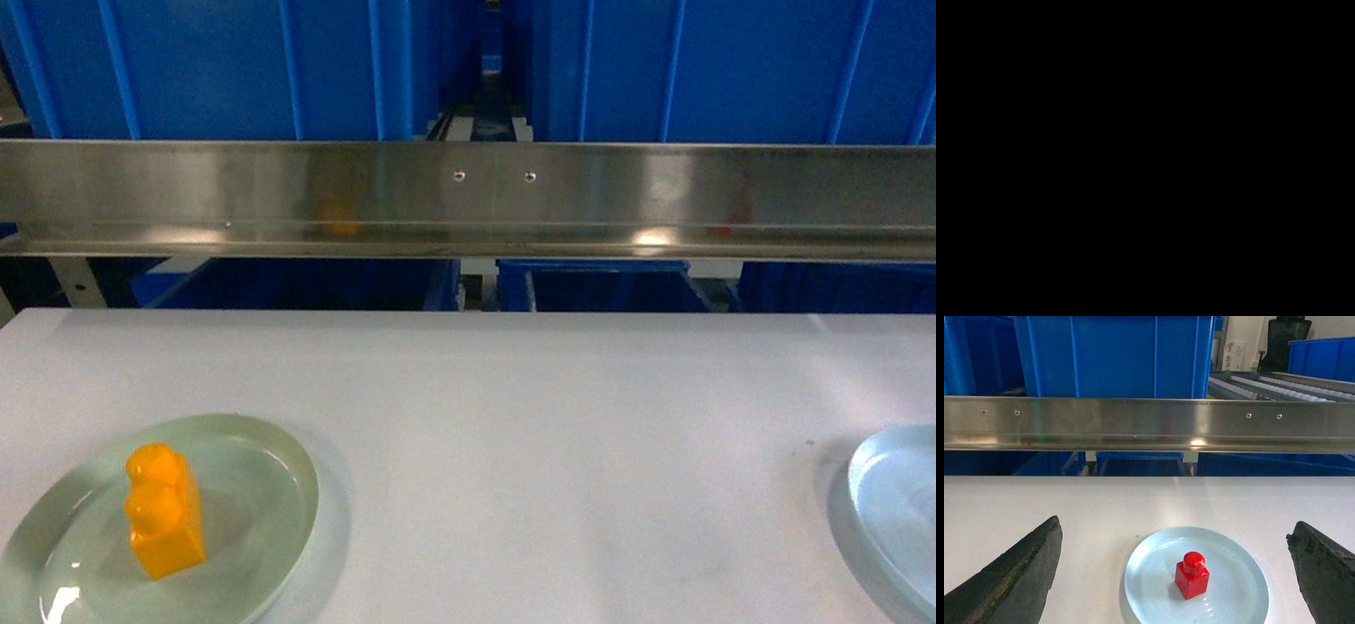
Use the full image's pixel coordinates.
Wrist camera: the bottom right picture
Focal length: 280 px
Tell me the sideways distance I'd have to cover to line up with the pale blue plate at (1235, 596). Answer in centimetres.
9.7 cm right
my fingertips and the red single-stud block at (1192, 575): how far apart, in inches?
approx. 10.1 in
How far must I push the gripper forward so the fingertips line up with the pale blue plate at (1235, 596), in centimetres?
approx. 14.0 cm
